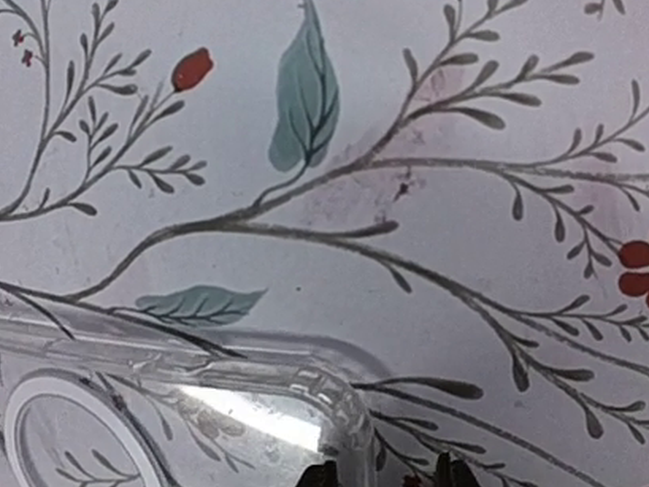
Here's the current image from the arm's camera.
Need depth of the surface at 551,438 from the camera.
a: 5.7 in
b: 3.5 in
b
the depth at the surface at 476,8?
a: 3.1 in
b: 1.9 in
a
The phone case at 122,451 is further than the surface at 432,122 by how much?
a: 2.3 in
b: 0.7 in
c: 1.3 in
c
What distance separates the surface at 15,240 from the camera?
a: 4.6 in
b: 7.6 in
a
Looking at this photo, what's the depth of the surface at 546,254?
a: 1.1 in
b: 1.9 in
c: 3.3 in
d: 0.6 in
c
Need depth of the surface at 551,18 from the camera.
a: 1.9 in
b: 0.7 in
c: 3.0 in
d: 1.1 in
c
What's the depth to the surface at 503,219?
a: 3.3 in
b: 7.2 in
a
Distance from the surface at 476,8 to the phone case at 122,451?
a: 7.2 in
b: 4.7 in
b
